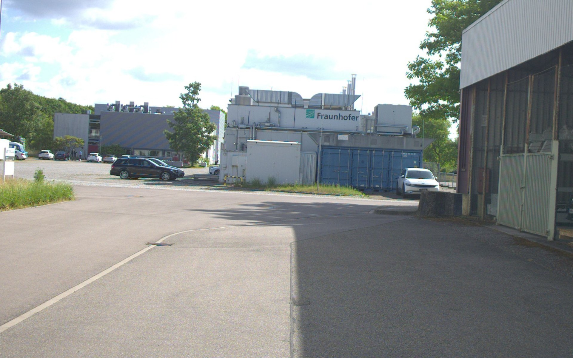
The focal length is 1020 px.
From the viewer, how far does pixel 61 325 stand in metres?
9.40

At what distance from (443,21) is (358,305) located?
32.4 m

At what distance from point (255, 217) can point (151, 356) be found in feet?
66.1

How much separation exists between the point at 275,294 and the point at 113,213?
49.7 ft

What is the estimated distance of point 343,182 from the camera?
59757 millimetres

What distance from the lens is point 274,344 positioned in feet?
28.3

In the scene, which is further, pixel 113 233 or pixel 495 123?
pixel 495 123

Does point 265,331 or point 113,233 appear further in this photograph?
point 113,233

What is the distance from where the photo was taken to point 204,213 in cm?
2837

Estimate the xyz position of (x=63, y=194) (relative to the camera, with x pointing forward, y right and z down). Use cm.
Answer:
(2917, -631, 54)

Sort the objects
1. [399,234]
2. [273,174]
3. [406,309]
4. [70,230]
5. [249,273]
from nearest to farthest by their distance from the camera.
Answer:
[406,309], [249,273], [70,230], [399,234], [273,174]

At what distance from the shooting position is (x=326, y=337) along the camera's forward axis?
895cm

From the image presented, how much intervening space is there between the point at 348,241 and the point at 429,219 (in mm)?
9334

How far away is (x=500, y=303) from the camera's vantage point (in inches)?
456

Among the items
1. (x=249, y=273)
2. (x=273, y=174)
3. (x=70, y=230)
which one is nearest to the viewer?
(x=249, y=273)

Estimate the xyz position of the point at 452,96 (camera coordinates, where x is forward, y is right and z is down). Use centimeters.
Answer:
(4226, 693, -323)

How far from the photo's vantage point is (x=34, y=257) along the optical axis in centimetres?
1510

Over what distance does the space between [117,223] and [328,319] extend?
13690 mm

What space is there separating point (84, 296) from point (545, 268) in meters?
7.77

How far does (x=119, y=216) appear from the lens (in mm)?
25283

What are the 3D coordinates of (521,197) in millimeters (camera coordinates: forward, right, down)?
(24724, 5731, 518)

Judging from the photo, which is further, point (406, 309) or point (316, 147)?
point (316, 147)

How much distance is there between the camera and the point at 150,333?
9024 mm
